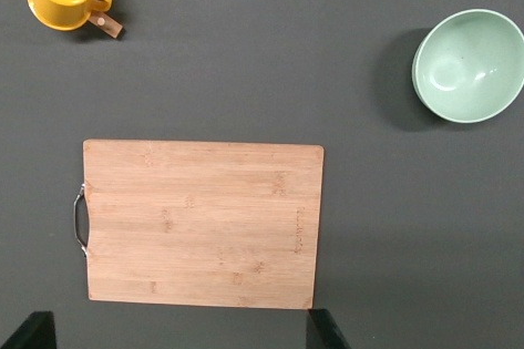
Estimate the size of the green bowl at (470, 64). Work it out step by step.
Actual size ≈ 13.2 cm
Opposite edges: (434, 28), (509, 103)
Size in the image = √((509 - 434)² + (103 - 28)²) = 106 px
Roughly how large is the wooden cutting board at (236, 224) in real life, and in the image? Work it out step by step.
Actual size ≈ 32.5 cm
Opposite edges: (88, 220), (317, 227)
Size in the image = √((317 - 88)² + (227 - 220)²) = 229 px
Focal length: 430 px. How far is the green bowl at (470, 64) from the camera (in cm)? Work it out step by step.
Distance = focal length · actual size / size in the image = 430 · 13.2 / 106 = 53.5 cm
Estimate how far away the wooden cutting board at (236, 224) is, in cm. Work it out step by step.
Distance = focal length · actual size / size in the image = 430 · 32.5 / 229 = 61.0 cm
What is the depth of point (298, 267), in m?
0.616
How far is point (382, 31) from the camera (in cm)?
56.4
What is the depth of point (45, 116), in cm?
60.3
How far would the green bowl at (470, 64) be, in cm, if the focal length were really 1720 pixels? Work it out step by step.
Distance = focal length · actual size / size in the image = 1720 · 13.2 / 106 = 214.2 cm
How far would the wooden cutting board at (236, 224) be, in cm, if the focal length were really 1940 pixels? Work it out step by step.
Distance = focal length · actual size / size in the image = 1940 · 32.5 / 229 = 275.3 cm
